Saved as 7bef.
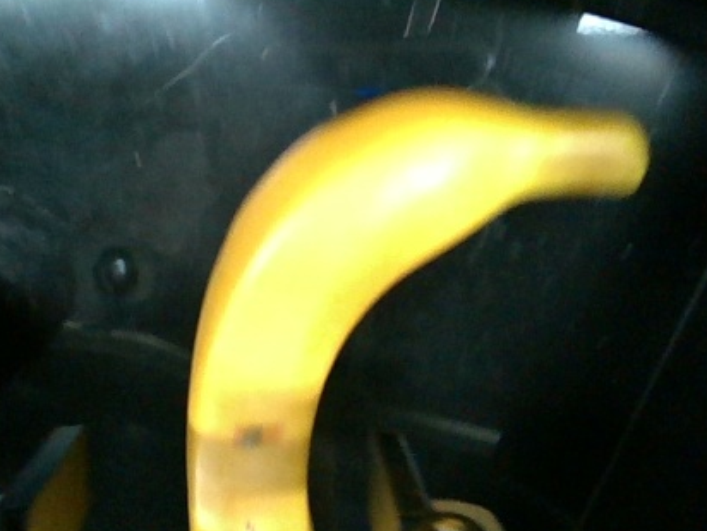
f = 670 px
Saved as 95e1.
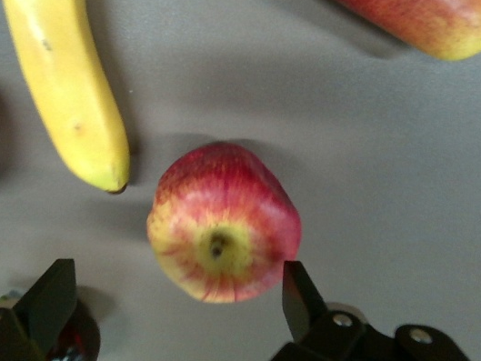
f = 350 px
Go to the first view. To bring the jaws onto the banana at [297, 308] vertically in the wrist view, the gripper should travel 1.8 inches up.
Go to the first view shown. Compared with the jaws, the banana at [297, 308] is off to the right.
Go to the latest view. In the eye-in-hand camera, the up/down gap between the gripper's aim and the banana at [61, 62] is 3.9 inches up.
